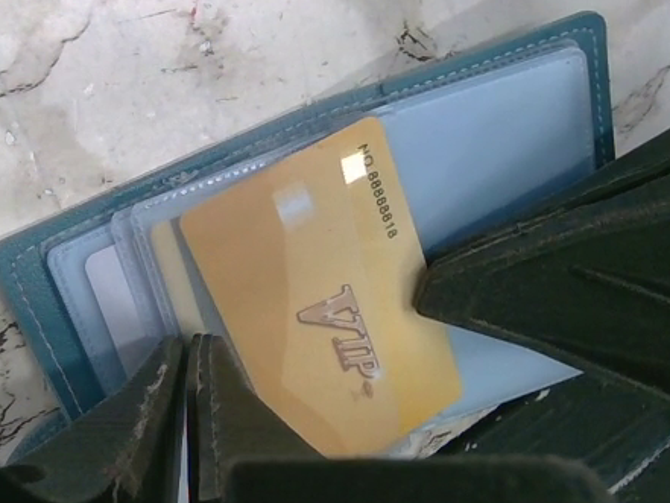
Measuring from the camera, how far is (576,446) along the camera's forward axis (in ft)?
0.862

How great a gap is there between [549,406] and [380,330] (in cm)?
10.5

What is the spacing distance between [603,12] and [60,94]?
172mm

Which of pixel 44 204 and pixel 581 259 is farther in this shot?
pixel 581 259

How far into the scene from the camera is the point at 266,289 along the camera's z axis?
0.507 ft

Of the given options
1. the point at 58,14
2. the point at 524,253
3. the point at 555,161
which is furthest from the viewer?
the point at 555,161

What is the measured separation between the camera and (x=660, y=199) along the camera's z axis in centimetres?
14.6

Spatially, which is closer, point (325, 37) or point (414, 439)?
point (325, 37)

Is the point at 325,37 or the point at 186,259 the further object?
the point at 325,37

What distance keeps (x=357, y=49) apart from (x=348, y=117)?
0.021m

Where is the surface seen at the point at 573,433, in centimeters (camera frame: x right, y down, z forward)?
(8.7, 6.8, 26.0)

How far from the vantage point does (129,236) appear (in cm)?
13.8

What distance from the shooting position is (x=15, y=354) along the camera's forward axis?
0.133m

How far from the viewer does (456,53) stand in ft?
0.624

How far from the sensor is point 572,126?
0.188 meters

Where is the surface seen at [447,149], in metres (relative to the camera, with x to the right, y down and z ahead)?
(0.027, -0.025, 0.173)

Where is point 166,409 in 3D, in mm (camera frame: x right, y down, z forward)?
(-28, 26, 104)

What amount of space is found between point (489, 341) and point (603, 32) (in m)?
0.103

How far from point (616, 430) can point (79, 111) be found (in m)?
0.236

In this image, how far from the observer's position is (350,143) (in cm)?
15.8

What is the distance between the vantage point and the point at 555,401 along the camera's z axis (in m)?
0.250

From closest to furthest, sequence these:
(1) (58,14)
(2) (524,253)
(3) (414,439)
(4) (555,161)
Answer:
(1) (58,14), (2) (524,253), (4) (555,161), (3) (414,439)
